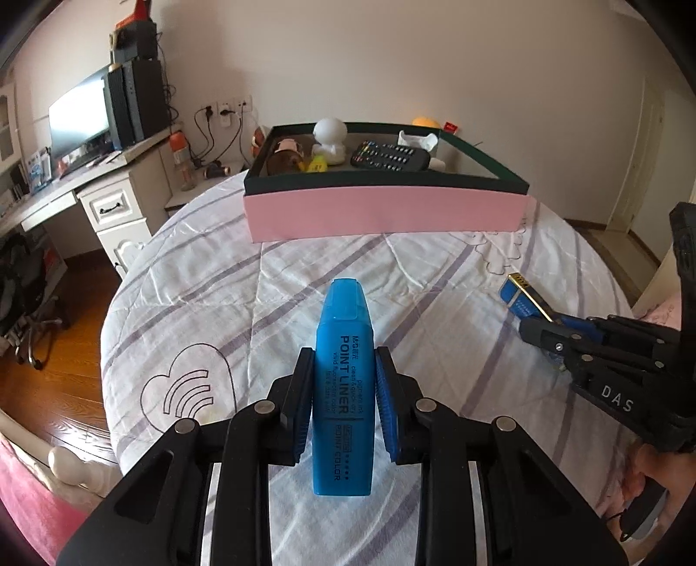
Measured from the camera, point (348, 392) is 0.097 m away.
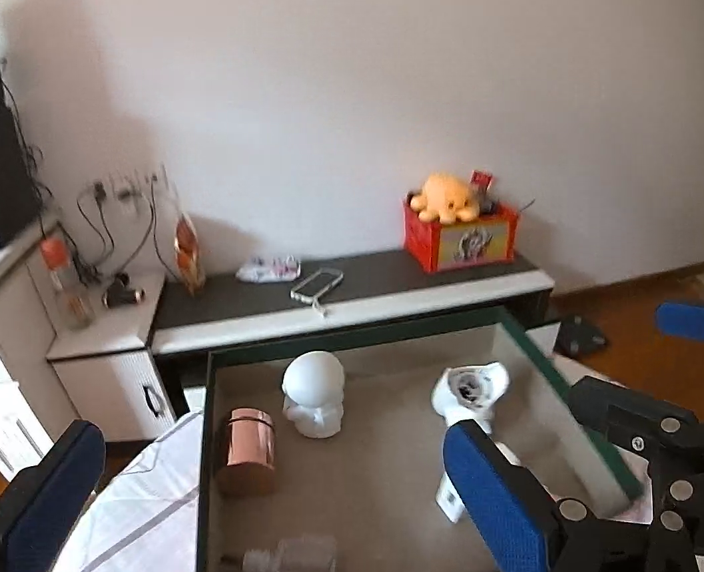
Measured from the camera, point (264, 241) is 1.267 m away.
